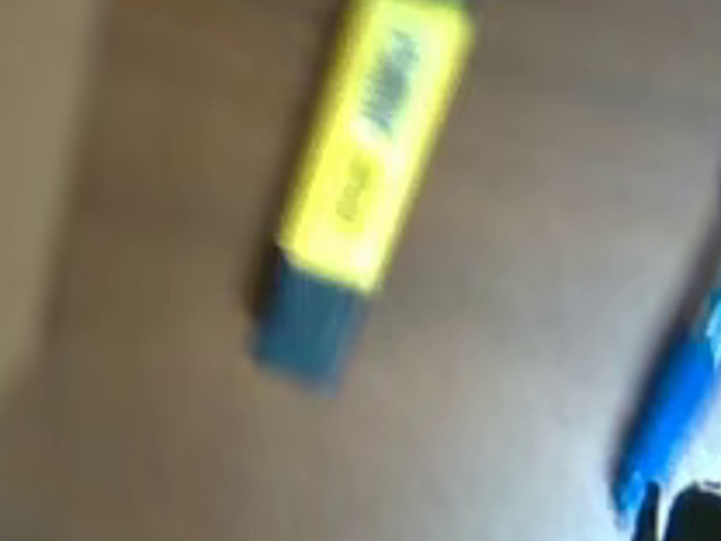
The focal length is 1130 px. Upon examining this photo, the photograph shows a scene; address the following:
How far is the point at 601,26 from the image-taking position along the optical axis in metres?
0.27

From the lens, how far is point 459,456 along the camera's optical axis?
331mm

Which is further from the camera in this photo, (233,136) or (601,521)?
(601,521)

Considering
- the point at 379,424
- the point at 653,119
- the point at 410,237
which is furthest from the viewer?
the point at 379,424

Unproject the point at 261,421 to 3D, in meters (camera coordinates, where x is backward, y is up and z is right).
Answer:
(-0.336, -0.043, -0.030)

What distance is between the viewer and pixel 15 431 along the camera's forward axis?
351mm

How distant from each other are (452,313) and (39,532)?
0.16m

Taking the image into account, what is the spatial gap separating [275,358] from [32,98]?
3.88 inches

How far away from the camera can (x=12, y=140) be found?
0.802ft

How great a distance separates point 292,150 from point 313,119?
0.01 metres

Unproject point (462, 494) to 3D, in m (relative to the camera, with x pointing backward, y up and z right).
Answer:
(-0.337, -0.061, 0.026)

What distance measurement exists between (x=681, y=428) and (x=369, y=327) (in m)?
0.08

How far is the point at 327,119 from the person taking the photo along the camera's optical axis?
0.28 metres

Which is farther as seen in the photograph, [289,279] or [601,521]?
[601,521]

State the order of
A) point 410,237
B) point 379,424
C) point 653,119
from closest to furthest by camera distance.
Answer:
point 653,119, point 410,237, point 379,424

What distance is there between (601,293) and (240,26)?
0.368 feet

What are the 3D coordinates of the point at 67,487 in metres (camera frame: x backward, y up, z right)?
(-0.357, -0.069, -0.093)

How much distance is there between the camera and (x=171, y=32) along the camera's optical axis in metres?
0.29

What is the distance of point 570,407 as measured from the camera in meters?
0.32

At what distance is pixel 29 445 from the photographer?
1.157 feet

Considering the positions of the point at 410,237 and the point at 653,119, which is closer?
the point at 653,119

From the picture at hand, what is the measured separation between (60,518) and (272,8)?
0.18 m

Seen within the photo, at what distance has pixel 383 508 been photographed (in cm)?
34.3
